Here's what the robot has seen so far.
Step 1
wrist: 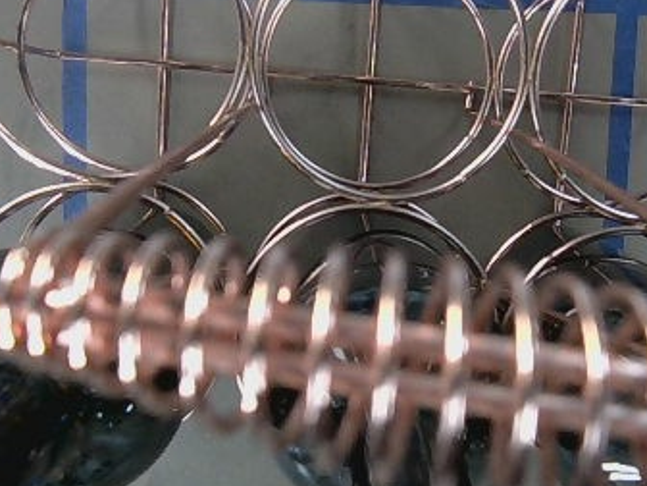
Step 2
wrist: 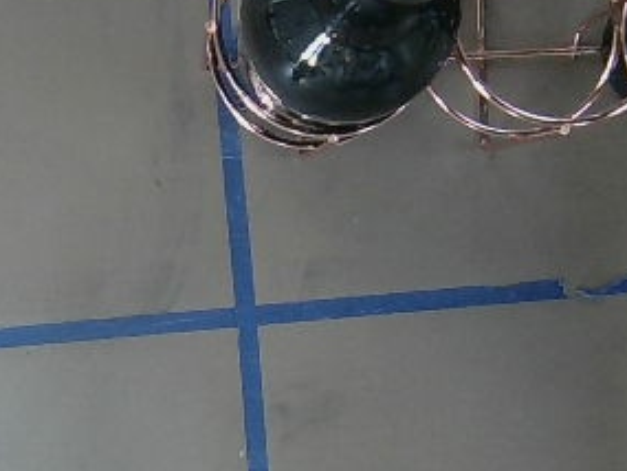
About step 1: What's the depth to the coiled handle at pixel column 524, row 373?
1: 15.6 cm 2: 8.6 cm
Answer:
1
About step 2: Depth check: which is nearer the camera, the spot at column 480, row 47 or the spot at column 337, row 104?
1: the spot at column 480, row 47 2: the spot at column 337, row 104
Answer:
2
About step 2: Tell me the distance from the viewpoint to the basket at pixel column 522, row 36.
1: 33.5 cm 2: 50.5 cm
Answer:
2
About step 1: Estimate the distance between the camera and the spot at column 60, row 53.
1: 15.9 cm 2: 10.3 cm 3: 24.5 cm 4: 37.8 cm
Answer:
4
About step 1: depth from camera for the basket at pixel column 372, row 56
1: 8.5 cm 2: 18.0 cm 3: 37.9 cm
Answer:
3
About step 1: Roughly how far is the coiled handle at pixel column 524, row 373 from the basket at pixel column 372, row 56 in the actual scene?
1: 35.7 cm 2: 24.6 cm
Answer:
2
